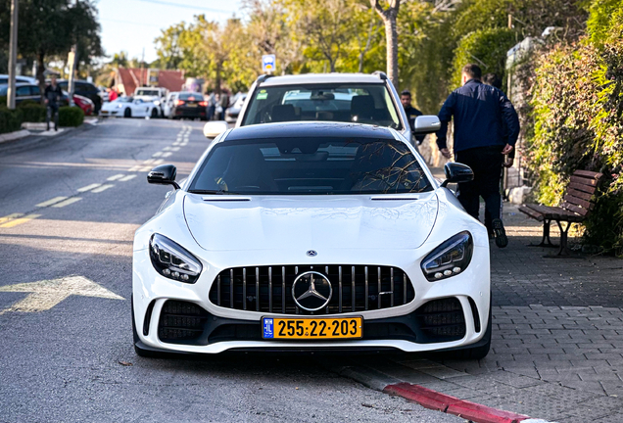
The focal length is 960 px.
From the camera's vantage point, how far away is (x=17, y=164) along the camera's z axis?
2123cm

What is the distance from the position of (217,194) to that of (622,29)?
544 cm

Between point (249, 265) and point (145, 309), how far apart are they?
2.37 feet

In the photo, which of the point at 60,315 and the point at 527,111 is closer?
the point at 60,315

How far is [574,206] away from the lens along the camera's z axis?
10297mm

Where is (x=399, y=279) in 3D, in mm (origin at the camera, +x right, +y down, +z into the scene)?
(493, 383, 5410)

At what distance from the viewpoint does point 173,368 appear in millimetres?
5789

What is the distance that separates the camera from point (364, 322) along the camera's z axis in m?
5.38

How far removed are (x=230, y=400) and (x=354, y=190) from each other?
6.54ft

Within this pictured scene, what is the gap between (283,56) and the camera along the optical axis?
181ft

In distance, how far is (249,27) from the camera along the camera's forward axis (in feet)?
190

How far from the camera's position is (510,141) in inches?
408

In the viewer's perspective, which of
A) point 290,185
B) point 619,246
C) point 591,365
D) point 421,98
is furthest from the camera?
point 421,98

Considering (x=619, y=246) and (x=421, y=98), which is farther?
(x=421, y=98)

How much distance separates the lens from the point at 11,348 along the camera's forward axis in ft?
20.1

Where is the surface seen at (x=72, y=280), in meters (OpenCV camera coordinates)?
(-2.12, 0.61, 8.56)

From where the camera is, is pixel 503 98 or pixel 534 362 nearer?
pixel 534 362

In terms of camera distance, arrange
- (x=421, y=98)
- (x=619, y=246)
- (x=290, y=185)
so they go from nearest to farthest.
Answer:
1. (x=290, y=185)
2. (x=619, y=246)
3. (x=421, y=98)

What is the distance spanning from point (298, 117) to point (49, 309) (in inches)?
174

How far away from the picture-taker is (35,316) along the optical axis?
709cm

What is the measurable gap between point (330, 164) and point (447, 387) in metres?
2.19

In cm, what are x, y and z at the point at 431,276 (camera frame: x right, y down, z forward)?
(68, 37, 545)

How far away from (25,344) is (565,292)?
436cm
